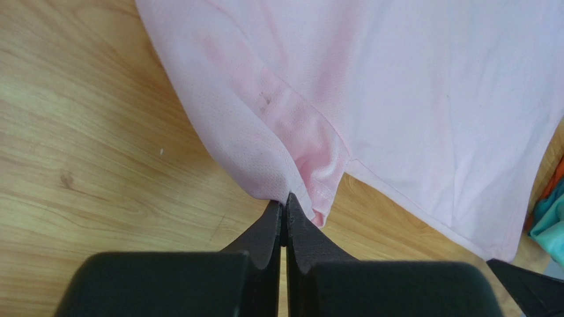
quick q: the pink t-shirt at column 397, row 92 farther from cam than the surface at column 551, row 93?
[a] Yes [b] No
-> [b]
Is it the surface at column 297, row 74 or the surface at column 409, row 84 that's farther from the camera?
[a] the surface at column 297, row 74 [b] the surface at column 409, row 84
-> [b]
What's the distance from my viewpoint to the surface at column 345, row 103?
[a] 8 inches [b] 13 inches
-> [a]
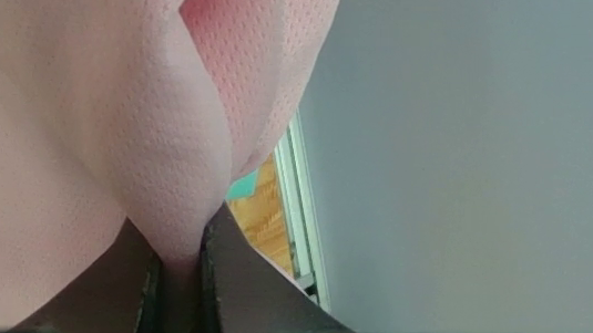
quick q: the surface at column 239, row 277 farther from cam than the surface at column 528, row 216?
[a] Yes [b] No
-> [b]
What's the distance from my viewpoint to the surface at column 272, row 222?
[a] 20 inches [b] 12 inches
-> [a]
